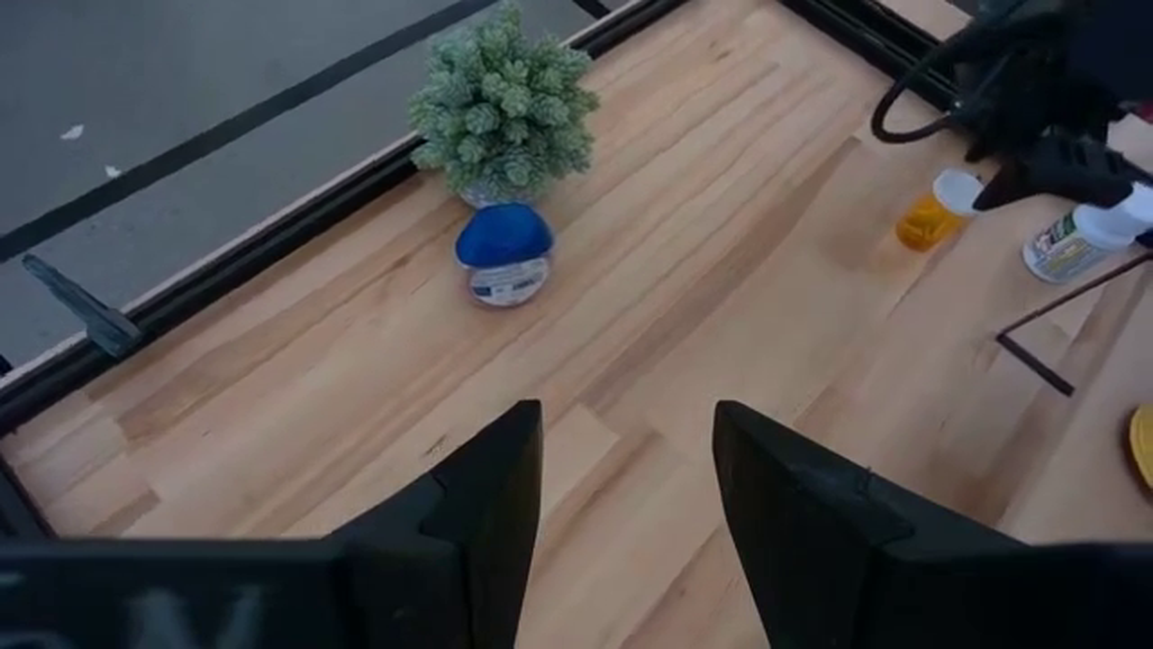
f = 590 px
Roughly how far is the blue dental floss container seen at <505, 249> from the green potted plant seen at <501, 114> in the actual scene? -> 9.9 cm
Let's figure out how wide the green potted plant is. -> 14.0 cm
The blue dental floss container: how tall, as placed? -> 9.3 cm
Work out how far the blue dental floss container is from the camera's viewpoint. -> 40.6 cm
